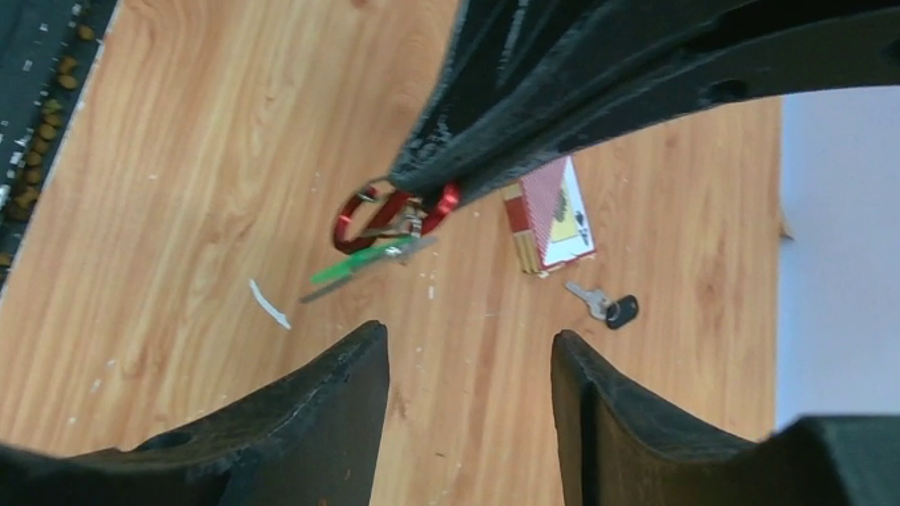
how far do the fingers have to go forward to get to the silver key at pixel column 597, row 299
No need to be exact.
Roughly 8 inches.
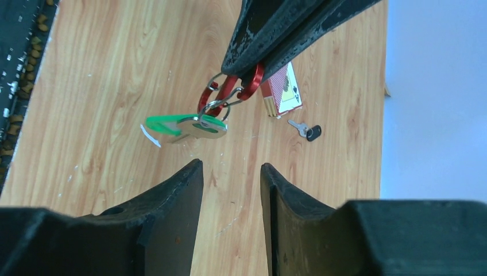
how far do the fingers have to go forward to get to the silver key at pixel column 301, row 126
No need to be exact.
Roughly 9 inches.
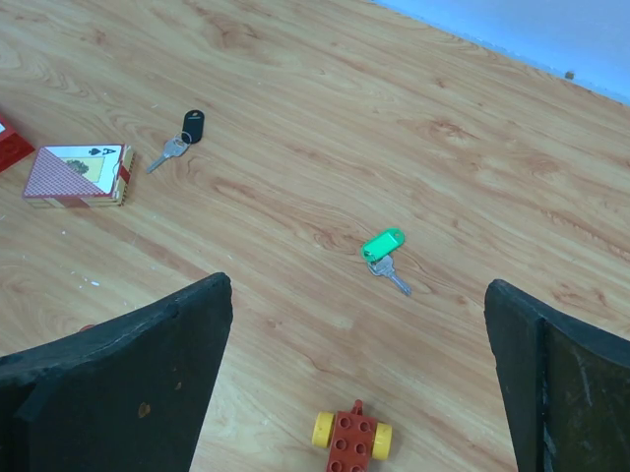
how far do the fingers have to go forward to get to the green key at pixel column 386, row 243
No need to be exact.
Roughly 7 inches.
